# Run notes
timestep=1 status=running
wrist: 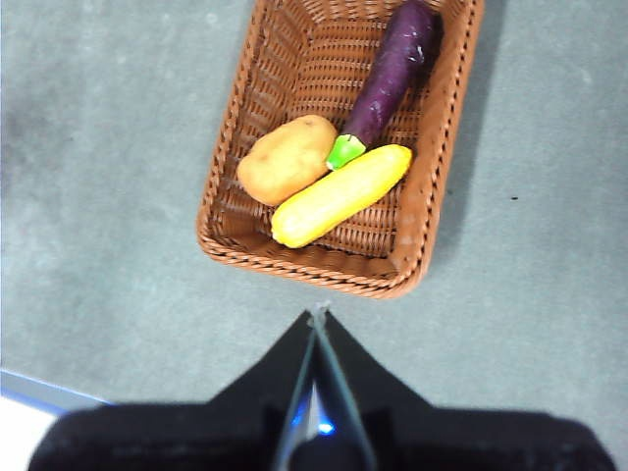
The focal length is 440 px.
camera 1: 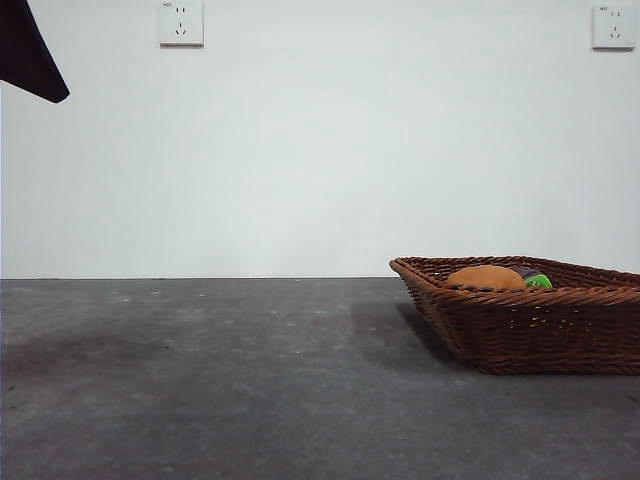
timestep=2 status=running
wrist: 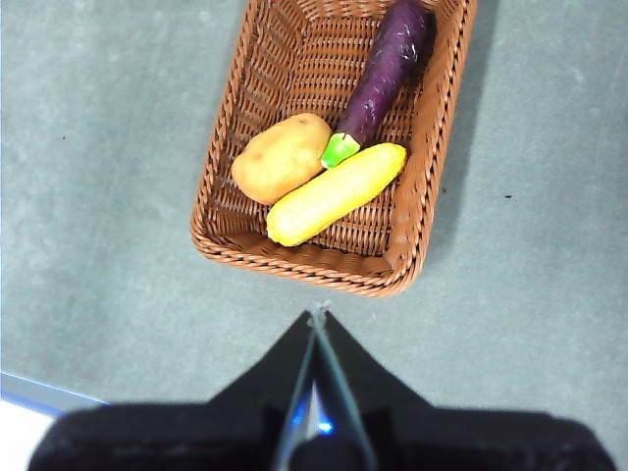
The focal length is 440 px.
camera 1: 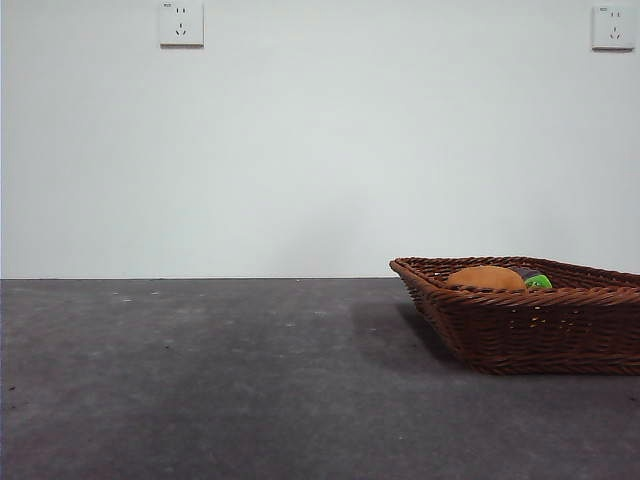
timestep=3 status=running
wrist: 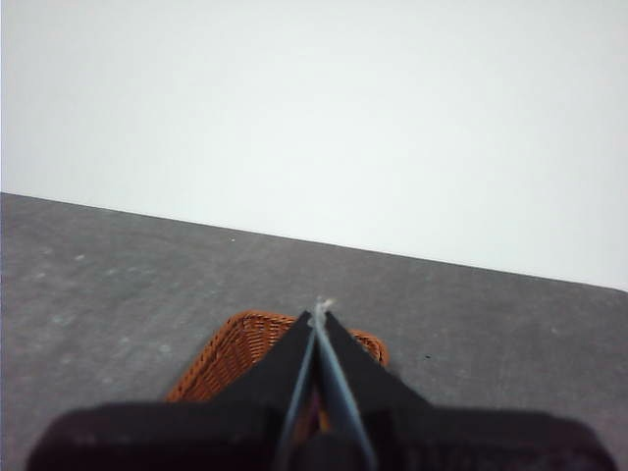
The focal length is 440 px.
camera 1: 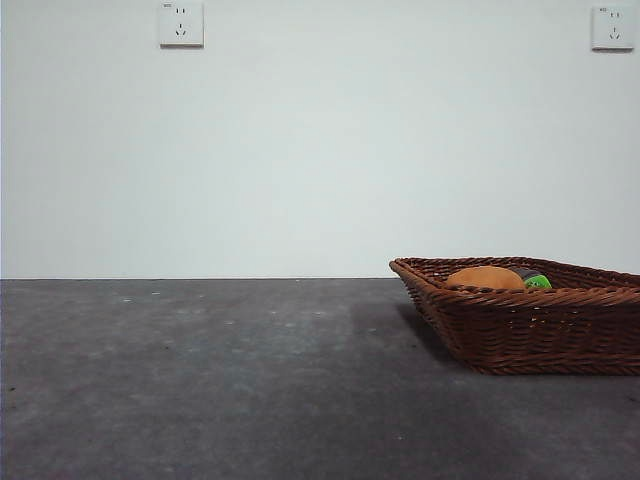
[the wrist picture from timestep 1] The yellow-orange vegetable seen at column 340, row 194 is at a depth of 35.7 cm.
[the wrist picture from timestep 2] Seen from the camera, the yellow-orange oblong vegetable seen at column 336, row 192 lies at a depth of 35.7 cm.
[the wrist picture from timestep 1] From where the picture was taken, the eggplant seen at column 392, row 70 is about 36.2 cm away.
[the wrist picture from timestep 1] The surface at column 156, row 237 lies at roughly 44.0 cm from the camera.
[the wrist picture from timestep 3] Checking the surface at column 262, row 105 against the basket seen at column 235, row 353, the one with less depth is the basket seen at column 235, row 353.
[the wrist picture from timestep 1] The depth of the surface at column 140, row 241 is 44.3 cm.
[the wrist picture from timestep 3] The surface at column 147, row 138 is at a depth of 84.8 cm.
